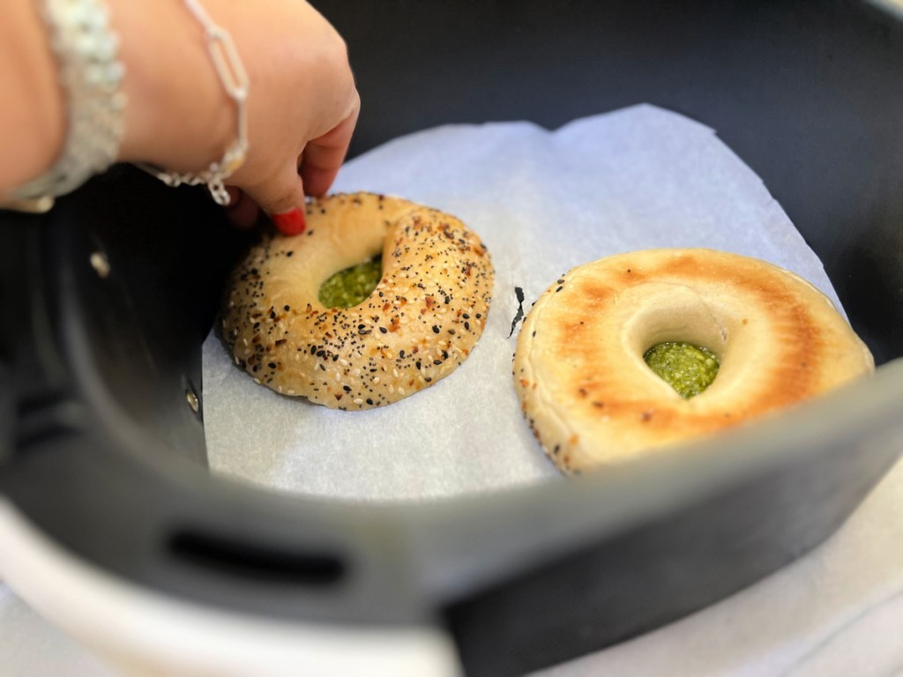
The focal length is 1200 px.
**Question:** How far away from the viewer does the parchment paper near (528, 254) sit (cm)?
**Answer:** 41.1cm

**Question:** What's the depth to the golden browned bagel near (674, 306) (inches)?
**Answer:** 14.1in

